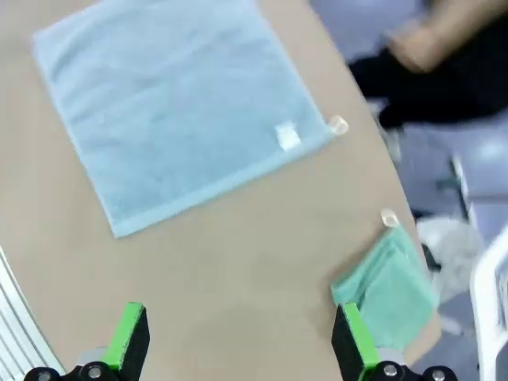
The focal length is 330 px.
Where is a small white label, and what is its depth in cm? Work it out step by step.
Location: (287, 135)
Endpoints: (283, 123), (292, 148)
Span in the image = sqrt((292 - 283)^2 + (148 - 123)^2) = 27 px
True span: about 3.9 cm
Distance from the camera = focal length * true span / span in the image = 330 * 3.9 / 27 = 47.7 cm
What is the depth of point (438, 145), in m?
1.610
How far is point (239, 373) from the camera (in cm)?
46.0
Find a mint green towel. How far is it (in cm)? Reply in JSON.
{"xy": [394, 294], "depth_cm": 48.4}
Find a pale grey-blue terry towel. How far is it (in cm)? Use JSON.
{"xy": [183, 101], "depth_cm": 43.5}
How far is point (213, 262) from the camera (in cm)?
44.9
